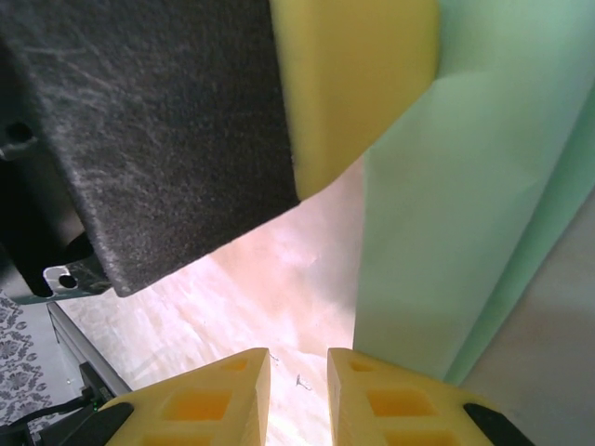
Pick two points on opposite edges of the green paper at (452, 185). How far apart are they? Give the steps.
True size ≈ 4.3 cm
Opposite edges: (365, 181), (586, 193)
Size in the image = √((586 - 365)² + (193 - 181)²) = 221 px
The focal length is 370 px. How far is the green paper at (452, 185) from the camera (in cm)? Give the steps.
Distance from the camera = focal length × true size / size in the image = 370 × 4.3 / 221 = 7.2 cm
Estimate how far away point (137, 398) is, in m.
0.066
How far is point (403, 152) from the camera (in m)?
0.081
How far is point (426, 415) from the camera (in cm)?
6.2
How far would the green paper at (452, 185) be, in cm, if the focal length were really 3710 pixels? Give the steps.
Distance from the camera = focal length × true size / size in the image = 3710 × 4.3 / 221 = 72.2 cm
